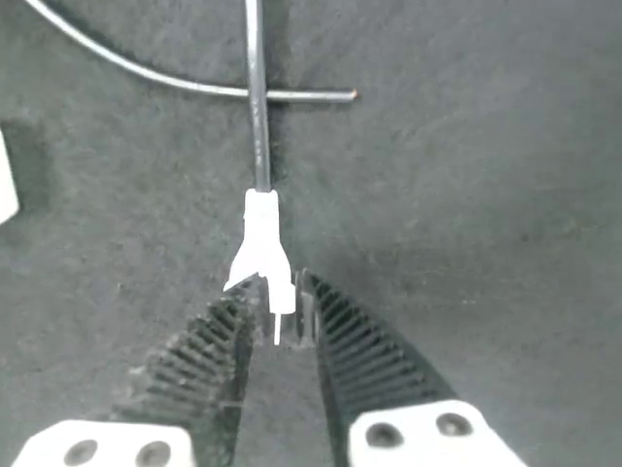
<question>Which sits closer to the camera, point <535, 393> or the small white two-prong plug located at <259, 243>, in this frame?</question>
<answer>The small white two-prong plug located at <259, 243> is closer to the camera.</answer>
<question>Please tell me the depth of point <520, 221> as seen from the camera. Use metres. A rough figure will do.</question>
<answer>0.14 metres from the camera.</answer>
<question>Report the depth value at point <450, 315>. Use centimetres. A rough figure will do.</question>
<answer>15 centimetres or so.</answer>
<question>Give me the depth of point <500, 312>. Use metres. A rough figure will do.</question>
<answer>The depth is 0.15 metres.</answer>
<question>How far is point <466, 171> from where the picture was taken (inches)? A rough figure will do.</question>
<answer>About 5 inches from the camera.</answer>
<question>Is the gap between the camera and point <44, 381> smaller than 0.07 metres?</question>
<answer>no</answer>
